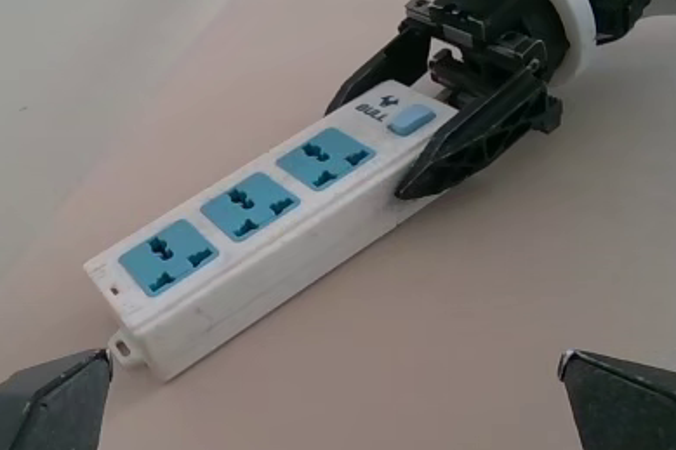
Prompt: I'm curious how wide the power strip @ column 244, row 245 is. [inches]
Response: 2.4 inches wide.

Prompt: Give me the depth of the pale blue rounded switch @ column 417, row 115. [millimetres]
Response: Depth: 308 millimetres.

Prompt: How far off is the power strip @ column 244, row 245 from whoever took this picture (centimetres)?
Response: About 28.3 centimetres from the camera.

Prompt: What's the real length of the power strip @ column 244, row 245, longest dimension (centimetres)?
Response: It's about 17.2 centimetres long.

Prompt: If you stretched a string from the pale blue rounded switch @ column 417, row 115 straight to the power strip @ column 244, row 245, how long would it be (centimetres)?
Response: Around 10.1 centimetres, point to point.

